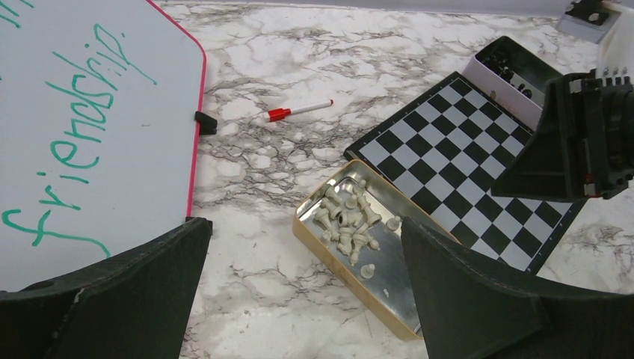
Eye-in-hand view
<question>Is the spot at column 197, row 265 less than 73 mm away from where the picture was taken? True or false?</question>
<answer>false</answer>
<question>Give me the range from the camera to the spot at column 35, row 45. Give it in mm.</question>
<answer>roughly 277 mm</answer>
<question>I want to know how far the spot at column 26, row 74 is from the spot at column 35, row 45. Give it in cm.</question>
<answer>roughly 3.2 cm</answer>
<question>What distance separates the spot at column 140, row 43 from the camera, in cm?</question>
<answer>roughly 37.9 cm</answer>
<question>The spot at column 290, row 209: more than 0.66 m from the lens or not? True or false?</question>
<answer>false</answer>
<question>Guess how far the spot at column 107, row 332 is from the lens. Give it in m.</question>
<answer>roughly 0.076 m</answer>
